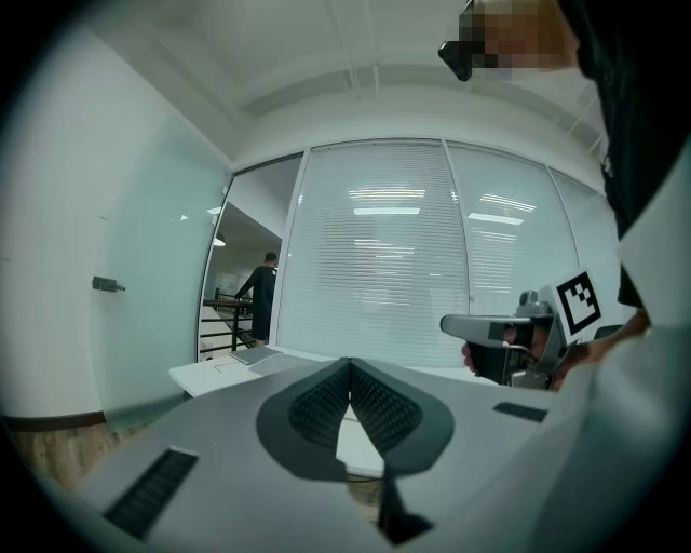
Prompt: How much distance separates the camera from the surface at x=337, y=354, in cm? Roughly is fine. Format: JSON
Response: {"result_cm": 82}

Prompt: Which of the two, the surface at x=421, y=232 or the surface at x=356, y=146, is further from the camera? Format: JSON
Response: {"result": "surface at x=356, y=146"}

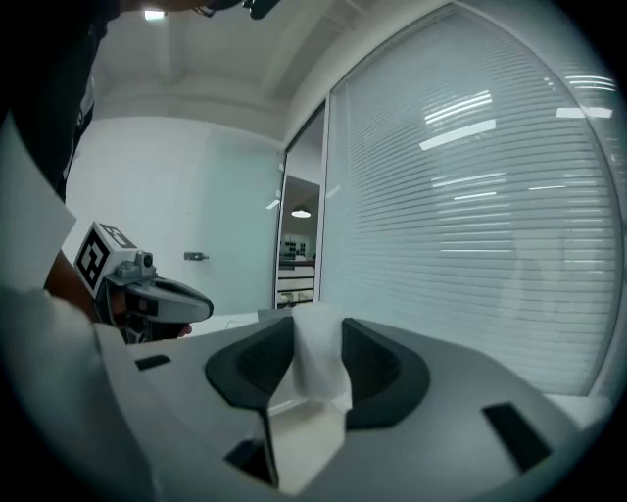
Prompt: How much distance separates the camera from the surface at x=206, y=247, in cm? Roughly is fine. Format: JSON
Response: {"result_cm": 119}

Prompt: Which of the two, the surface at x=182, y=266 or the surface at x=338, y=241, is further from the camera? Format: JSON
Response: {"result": "surface at x=182, y=266"}

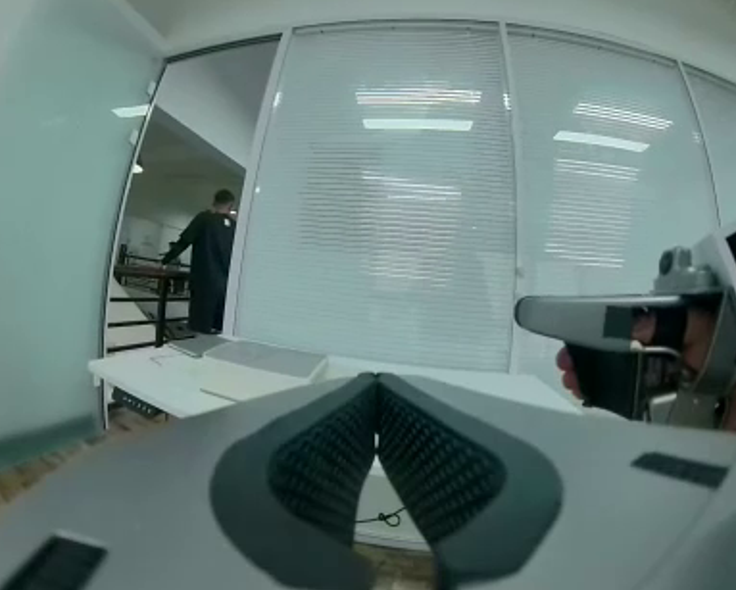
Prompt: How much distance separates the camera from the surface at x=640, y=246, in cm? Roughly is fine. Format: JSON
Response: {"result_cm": 86}

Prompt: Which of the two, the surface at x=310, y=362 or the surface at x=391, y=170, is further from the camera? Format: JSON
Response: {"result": "surface at x=391, y=170"}

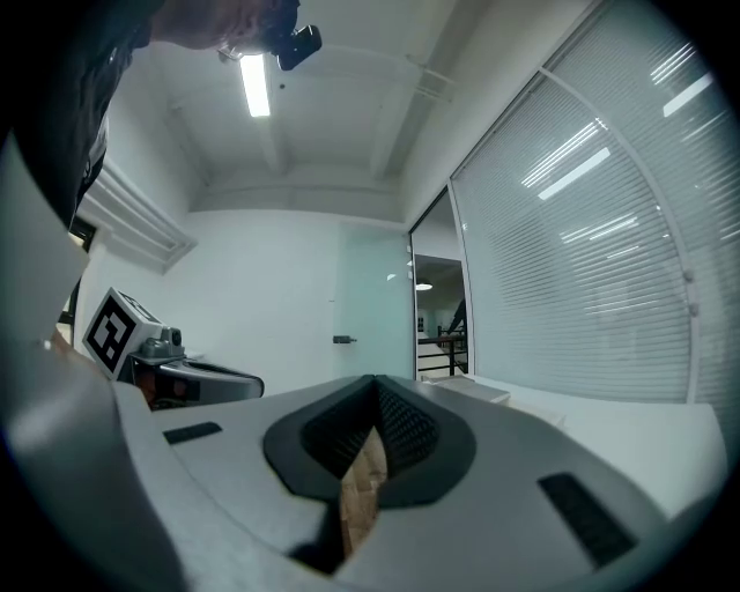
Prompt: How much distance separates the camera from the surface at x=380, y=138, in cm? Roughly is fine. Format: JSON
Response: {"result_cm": 174}

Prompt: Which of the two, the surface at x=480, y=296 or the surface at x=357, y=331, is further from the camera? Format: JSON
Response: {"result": "surface at x=357, y=331"}

